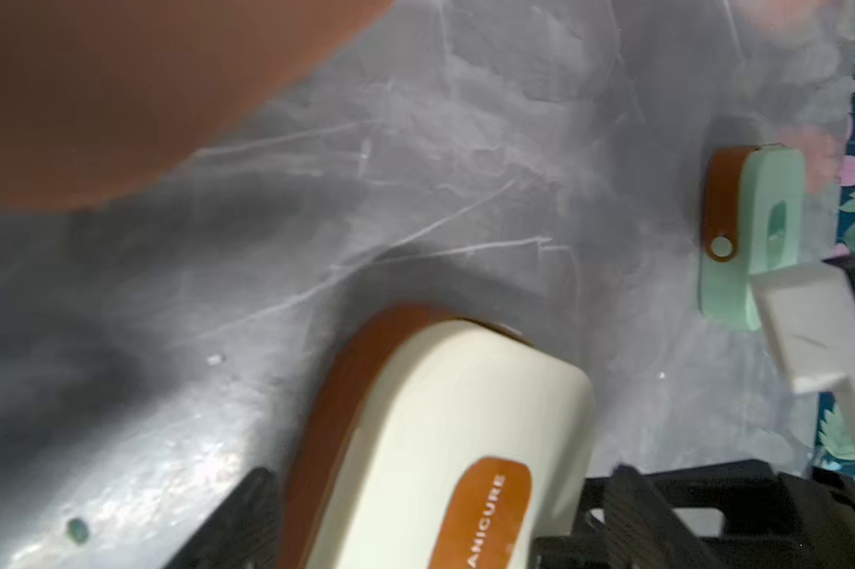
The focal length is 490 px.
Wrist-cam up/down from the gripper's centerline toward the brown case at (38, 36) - up
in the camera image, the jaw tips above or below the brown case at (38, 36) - below
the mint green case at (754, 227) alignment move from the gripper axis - 180 mm to the right, 50 mm down
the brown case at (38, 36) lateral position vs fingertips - 58 mm to the left
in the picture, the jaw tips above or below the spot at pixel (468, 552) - above
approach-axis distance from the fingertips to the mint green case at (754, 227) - 194 mm
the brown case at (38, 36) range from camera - 68 mm
